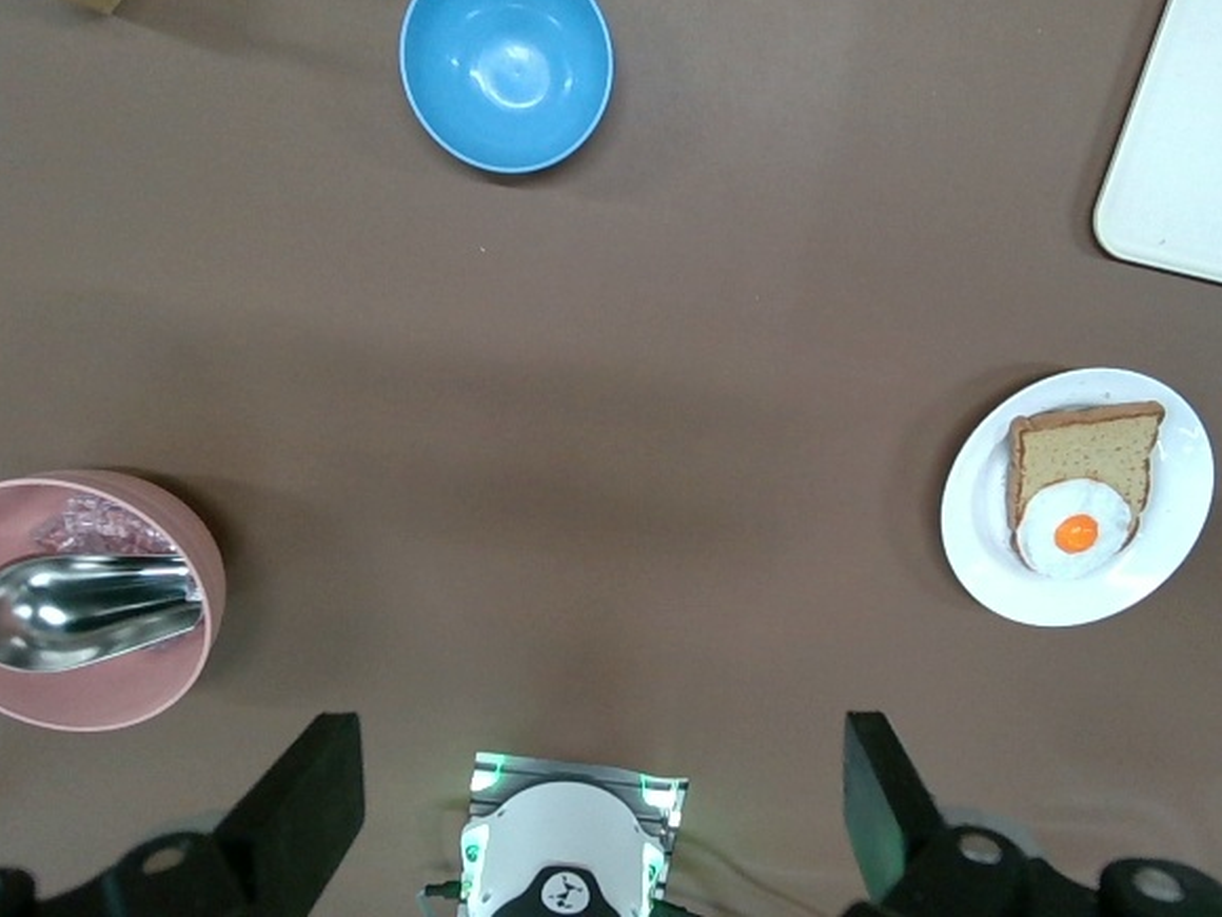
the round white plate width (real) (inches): 8.6
